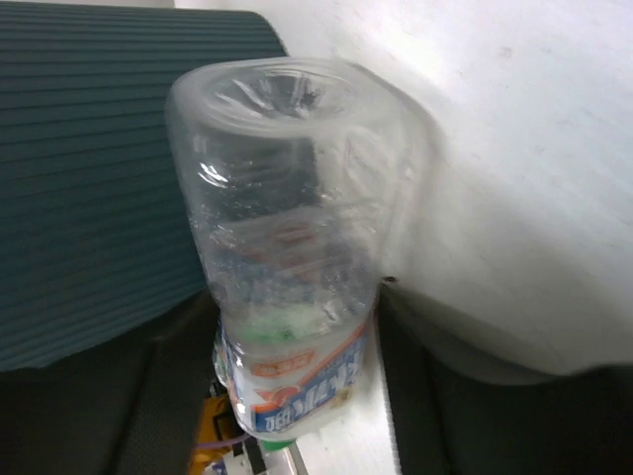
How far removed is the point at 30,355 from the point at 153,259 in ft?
0.205

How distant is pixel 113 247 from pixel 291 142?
94mm

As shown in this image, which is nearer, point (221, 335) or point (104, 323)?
point (221, 335)

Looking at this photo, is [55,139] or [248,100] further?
[55,139]

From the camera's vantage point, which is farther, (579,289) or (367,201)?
(367,201)

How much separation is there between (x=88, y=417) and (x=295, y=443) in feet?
1.493

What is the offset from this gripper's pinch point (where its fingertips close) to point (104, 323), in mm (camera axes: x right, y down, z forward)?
(-86, 18, 17)

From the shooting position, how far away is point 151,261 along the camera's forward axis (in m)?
0.163

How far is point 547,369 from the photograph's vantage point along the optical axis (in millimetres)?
91

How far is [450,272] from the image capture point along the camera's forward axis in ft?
0.374

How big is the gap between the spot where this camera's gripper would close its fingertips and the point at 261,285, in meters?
0.035

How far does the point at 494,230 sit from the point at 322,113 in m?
0.054

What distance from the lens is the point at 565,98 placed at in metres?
0.071

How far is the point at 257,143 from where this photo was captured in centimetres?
9.7

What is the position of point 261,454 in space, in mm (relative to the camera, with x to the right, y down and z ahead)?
(-126, 482, 878)

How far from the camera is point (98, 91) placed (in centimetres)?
14.1

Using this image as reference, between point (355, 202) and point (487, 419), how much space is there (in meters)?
0.073

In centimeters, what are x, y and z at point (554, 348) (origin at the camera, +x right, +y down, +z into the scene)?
(5.4, 2.4, 8.8)

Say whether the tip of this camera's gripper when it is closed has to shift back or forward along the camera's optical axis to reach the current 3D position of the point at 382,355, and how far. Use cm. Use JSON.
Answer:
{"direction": "back", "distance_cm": 1.9}

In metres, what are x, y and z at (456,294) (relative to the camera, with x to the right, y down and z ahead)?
(0.041, 0.015, 0.114)

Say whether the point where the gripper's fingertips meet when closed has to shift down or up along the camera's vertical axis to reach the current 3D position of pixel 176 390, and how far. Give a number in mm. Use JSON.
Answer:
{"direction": "down", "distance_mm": 21}

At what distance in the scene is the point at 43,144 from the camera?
5.22 inches

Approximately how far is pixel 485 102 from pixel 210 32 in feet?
0.440

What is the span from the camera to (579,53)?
0.067 metres

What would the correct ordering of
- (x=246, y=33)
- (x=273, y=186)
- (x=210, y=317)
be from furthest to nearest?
1. (x=246, y=33)
2. (x=210, y=317)
3. (x=273, y=186)

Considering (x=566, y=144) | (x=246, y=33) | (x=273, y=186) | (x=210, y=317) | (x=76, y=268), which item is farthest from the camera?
(x=246, y=33)

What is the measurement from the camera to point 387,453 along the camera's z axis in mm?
196
